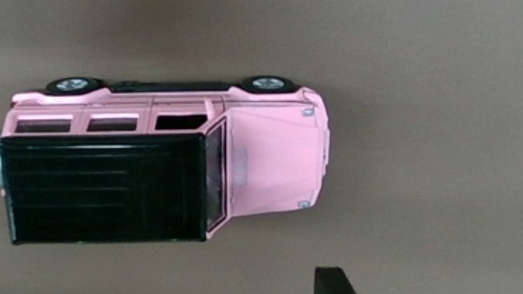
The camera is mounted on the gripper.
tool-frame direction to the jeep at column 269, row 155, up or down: up
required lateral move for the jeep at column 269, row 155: right
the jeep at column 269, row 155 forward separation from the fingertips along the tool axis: 48 millimetres
